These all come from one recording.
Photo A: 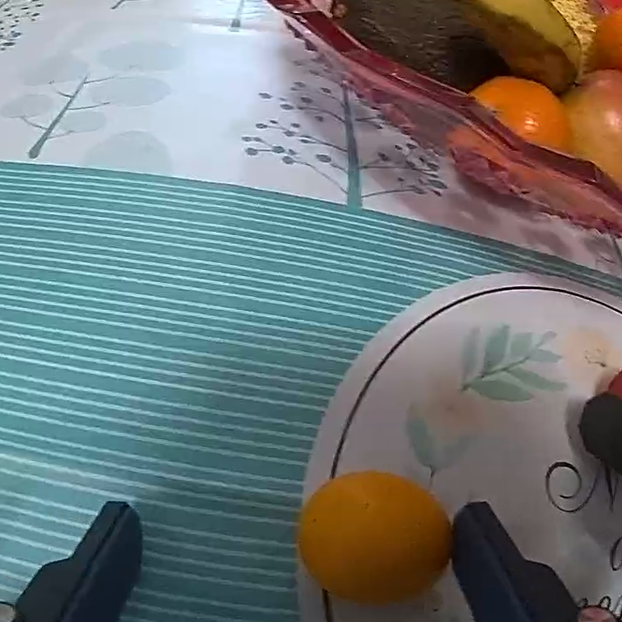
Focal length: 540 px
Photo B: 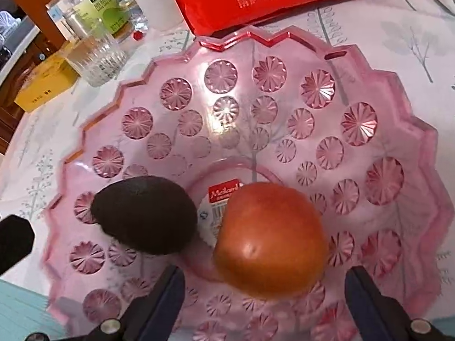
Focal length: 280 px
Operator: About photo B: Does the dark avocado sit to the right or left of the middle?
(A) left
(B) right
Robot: A
